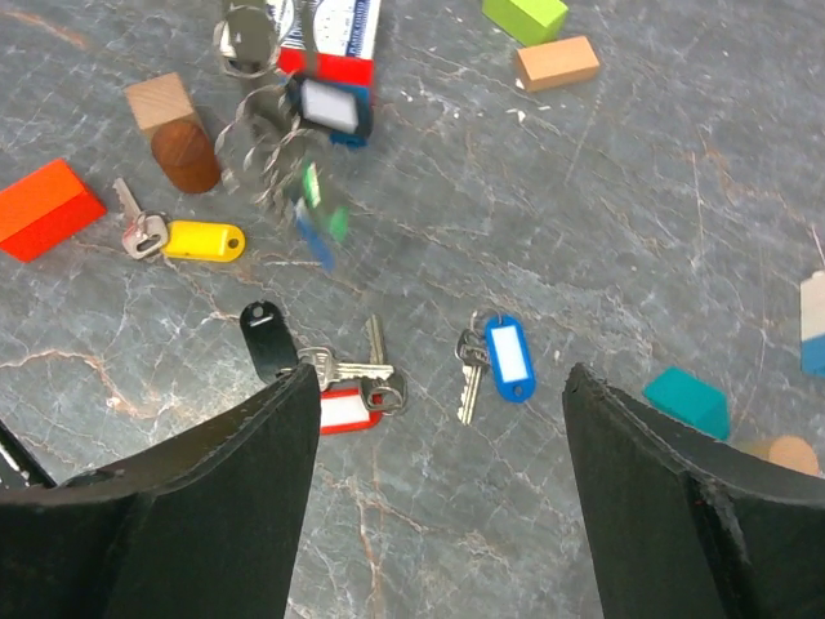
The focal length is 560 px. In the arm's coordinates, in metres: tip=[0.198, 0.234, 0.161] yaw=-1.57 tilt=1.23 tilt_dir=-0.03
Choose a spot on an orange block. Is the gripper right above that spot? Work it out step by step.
Orange block: at (47, 206)
Going straight down, the gripper lands at: (419, 438)
Error right in the image: about -0.195 m
Error up in the image: about 0.110 m
Image right, in the arm's axes = (cos(yaw), sin(yaw)) = (cos(-1.57), sin(-1.57)) = (0.001, -1.000)
Image up, in the arm's axes = (-sin(yaw), cos(yaw)) = (1.000, 0.001)
Move = error right * image right + error up * image up = -0.195 * (0.001, -1.000) + 0.110 * (1.000, 0.001) = (0.110, 0.195) m
Target = tip + move = (0.198, 0.234) + (0.110, 0.195) = (0.308, 0.429) m
Length of the move = sqrt(0.110^2 + 0.195^2) = 0.224 m
Lined up (within 0.02 m)? 0.224 >= 0.02, so no
